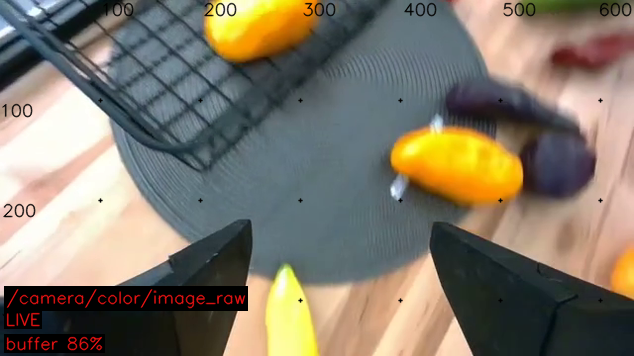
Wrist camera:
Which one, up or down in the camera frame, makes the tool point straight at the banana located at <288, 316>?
down
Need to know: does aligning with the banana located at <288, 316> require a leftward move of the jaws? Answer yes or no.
yes
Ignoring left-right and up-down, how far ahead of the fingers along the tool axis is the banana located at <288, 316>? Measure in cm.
about 7.9 cm
